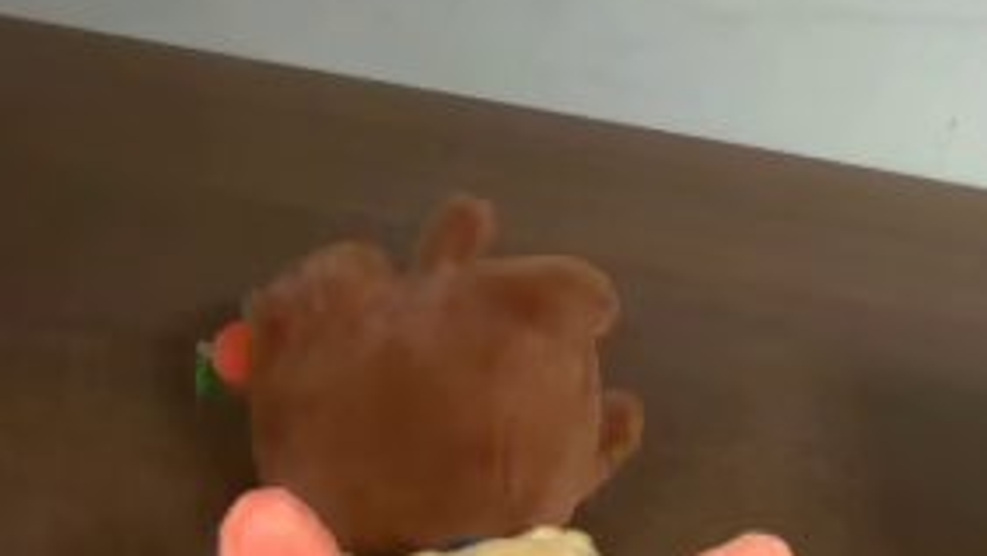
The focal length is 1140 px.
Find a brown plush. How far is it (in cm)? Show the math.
Position in the image: (439, 424)
Opposite edges: (256, 459), (614, 318)
Span in the image = sqrt((614 - 256)^2 + (459 - 318)^2) = 385 px
Physical span: about 10.3 cm
Depth = focal length * physical span / span in the image = 1140 * 10.3 / 385 = 30.5 cm
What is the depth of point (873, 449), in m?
0.412
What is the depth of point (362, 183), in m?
0.520
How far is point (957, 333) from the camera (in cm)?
49.1
